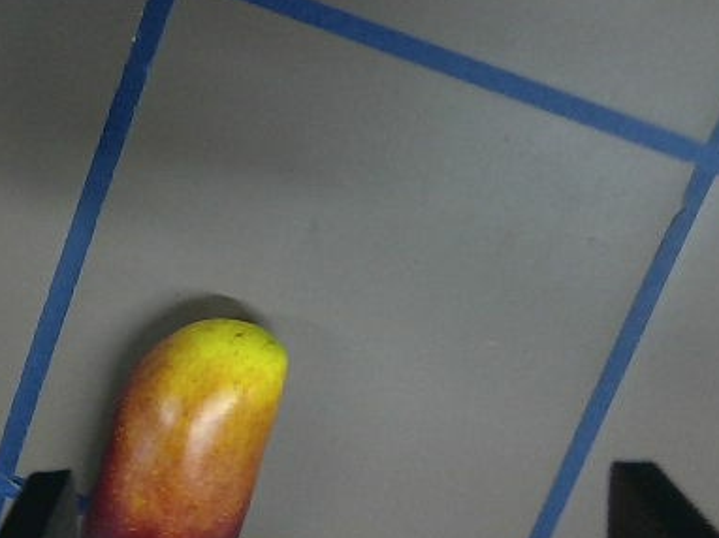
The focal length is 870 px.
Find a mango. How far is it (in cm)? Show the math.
Pixel: (198, 405)
Edge pixels: (112, 435), (254, 479)
Apparent size = √((254 − 112)² + (479 − 435)²) = 149 px
True size ≈ 5.7 cm
Depth = focal length × true size ÷ apparent size = 870 × 5.7 ÷ 149 = 33.3 cm
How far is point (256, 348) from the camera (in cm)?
33.0
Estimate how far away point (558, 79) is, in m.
0.352
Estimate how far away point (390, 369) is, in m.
0.373
